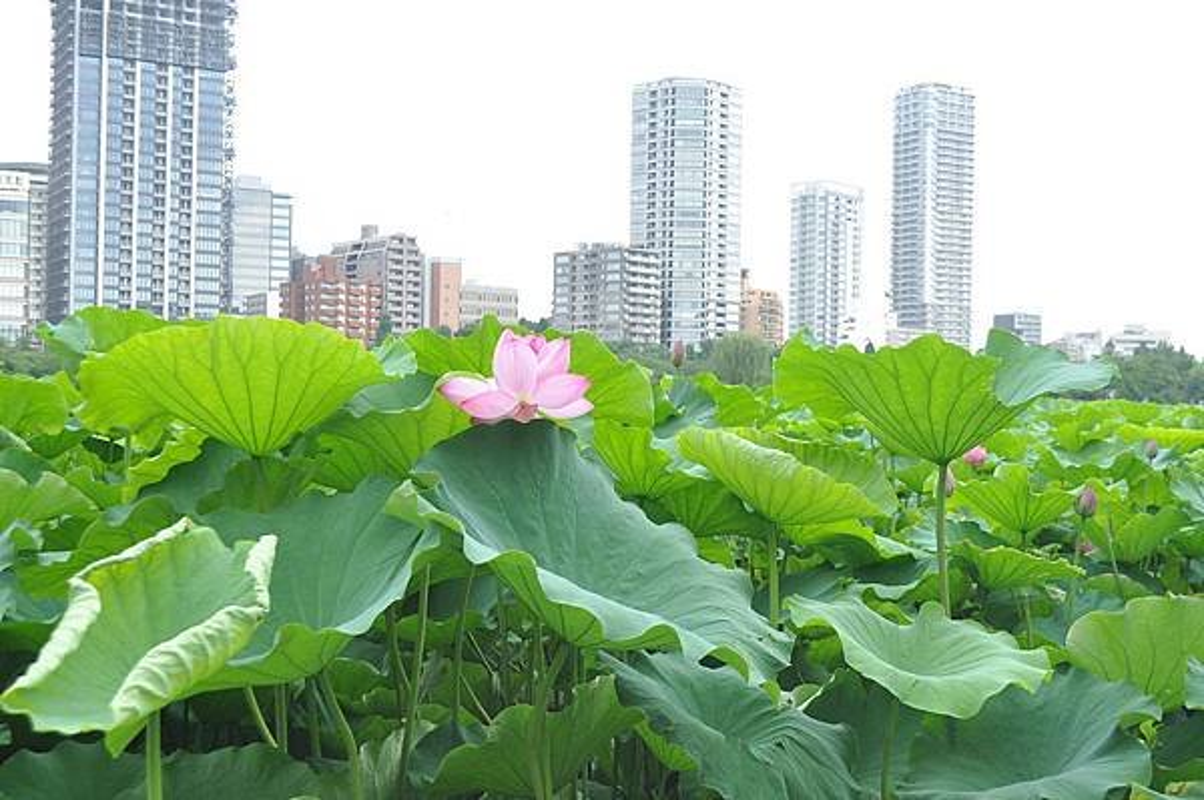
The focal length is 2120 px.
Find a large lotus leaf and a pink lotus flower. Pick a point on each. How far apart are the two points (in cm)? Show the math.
Large lotus leaf: at (590, 550), depth ≈ 298.8 cm
Pink lotus flower: at (522, 383), depth ≈ 296.6 cm
Offset in the image plane ≈ 25.3 cm
Depth offset = 298.8 − 296.6 = 2.2 cm
Total distance = √(offset in the image plane² + depth offset²) = √(25.3² + 2.2²) = 25.4 cm
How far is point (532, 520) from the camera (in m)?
2.987
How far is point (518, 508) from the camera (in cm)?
297.3
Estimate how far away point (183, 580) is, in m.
2.407
